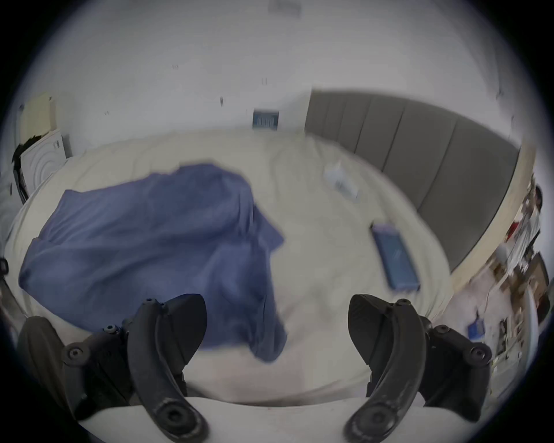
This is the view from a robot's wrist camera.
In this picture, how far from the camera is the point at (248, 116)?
98.0 cm
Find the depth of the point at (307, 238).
26.6 cm
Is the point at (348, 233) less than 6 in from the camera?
no
